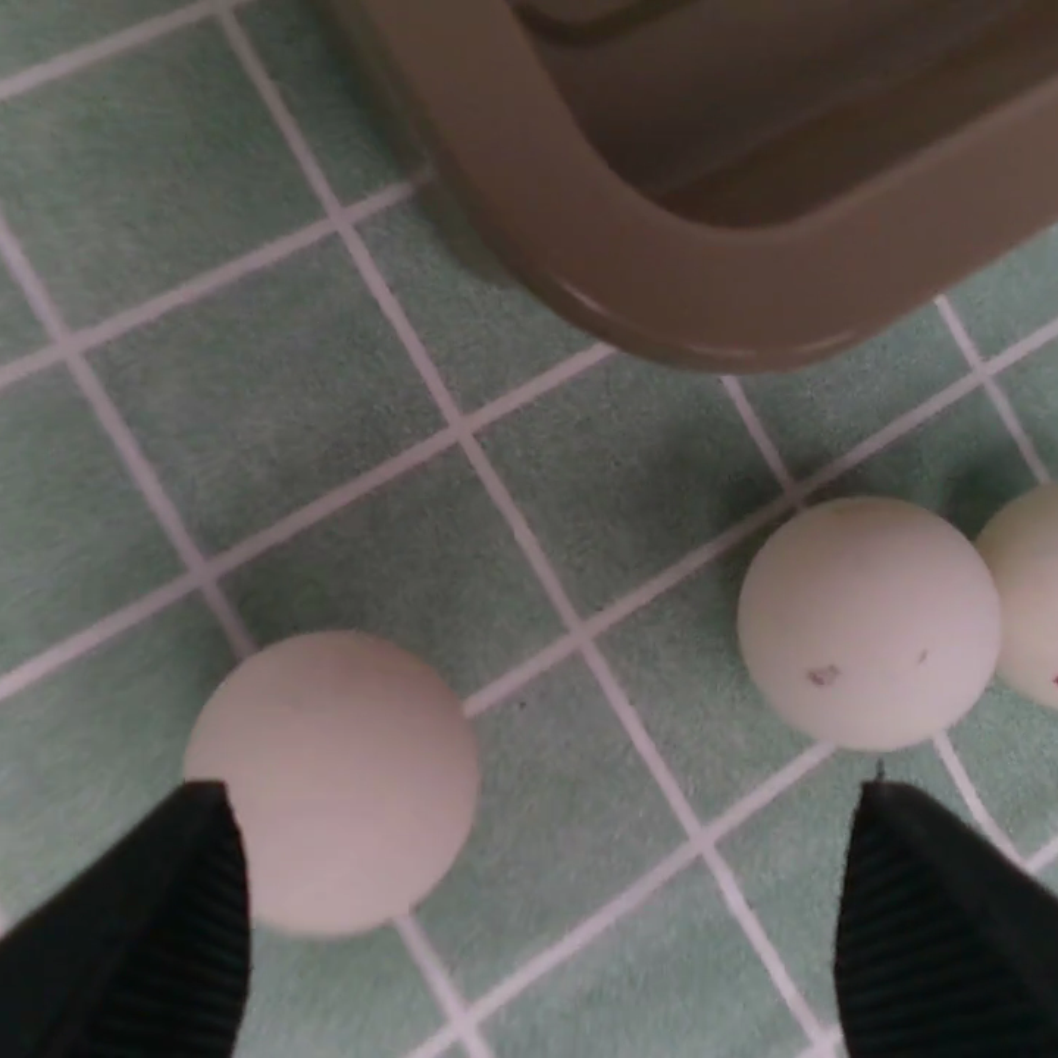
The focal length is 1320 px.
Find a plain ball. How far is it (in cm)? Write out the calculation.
Position in the image: (334, 736)
Opposite edges: (278, 643), (406, 911)
Size in pixels = √((406 − 278)² + (911 − 643)²) = 297 px
Actual size ≈ 4.0 cm
Depth = focal length × actual size ÷ size in pixels = 1320 × 4.0 ÷ 297 = 17.8 cm
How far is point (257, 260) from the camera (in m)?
0.215
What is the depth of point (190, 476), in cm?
20.7
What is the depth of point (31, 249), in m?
0.205
